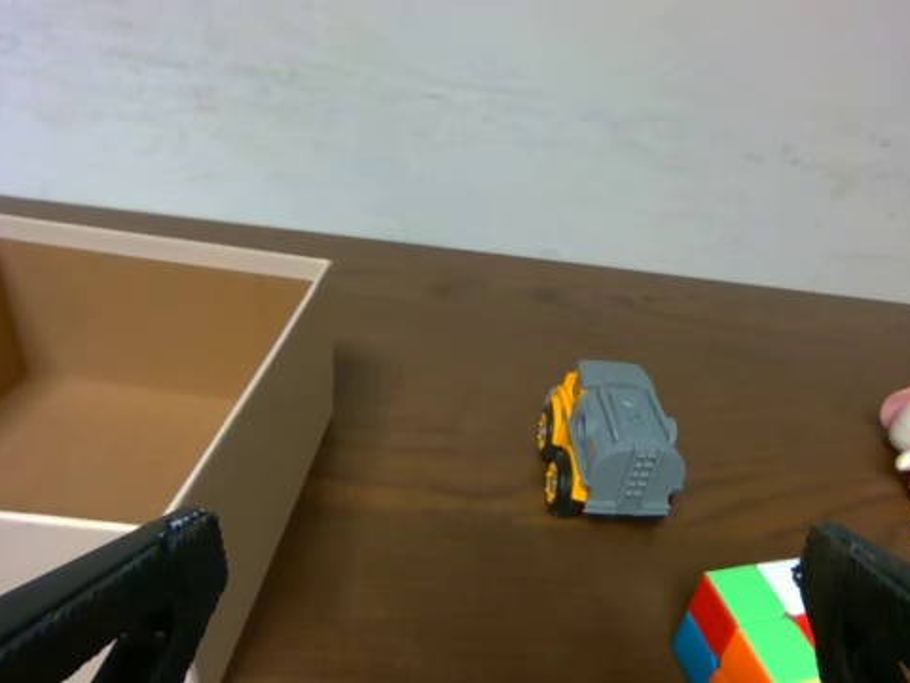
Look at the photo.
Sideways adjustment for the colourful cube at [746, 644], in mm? Right: 89 millimeters
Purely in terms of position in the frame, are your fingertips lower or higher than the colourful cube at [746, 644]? Higher
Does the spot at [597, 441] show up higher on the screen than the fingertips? Yes
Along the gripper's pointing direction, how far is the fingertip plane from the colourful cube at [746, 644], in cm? ~8.9 centimeters
